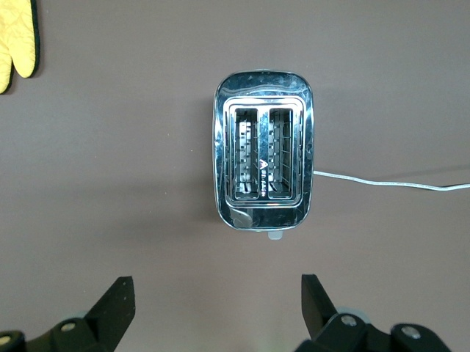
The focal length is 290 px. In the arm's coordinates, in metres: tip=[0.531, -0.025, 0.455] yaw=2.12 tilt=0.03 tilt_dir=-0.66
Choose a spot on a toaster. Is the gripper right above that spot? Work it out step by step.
Toaster: at (263, 158)
Spot straight below the gripper: (232, 193)
Offset right in the image ≈ 0.049 m
Offset up in the image ≈ 0.053 m
Image right, in the arm's axes = (cos(yaw), sin(yaw)) = (cos(2.12), sin(2.12)) = (-0.522, 0.853)
Image up, in the arm's axes = (-sin(yaw), cos(yaw)) = (-0.853, -0.522)
Move = offset right × image right + offset up × image up = 0.049 × (-0.522, 0.853) + 0.053 × (-0.853, -0.522) = (-0.071, 0.014) m
New position = tip + move = (0.531, -0.025) + (-0.071, 0.014) = (0.460, -0.011) m
Distance to move = √((-0.071)² + 0.014²) = 0.072 m
Lined up (within 0.02 m)? 0.072 ≥ 0.02, so no
